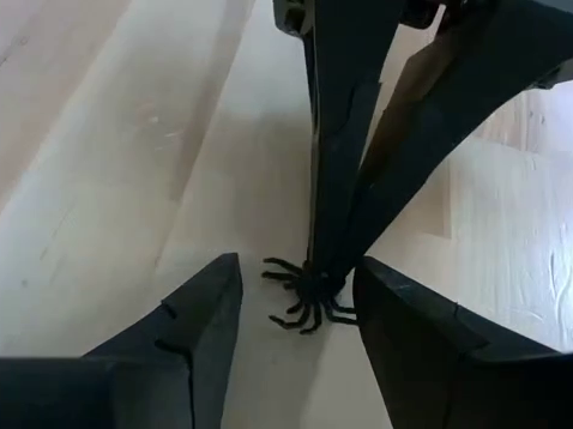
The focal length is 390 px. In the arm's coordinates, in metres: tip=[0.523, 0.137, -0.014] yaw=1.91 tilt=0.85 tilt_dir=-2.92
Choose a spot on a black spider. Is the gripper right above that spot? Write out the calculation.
Black spider: pixel (315, 289)
Spot straight below the gripper: (305, 279)
Error right in the image ≈ 0.002 m
Error up in the image ≈ -0.003 m
Image right, in the arm's axes = (cos(yaw), sin(yaw)) = (cos(1.91), sin(1.91)) = (-0.333, 0.943)
Image up, in the arm's axes = (-sin(yaw), cos(yaw)) = (-0.943, -0.333)
Move = error right × image right + error up × image up = 0.002 × (-0.333, 0.943) + (-0.003) × (-0.943, -0.333) = (0.002, 0.003) m
Target = tip + move = (0.523, 0.137) + (0.002, 0.003) = (0.525, 0.140) m
Distance to move = √(0.002² + 0.003²) = 0.004 m
Lined up (within 0.02 m)? 0.004 < 0.02, so yes
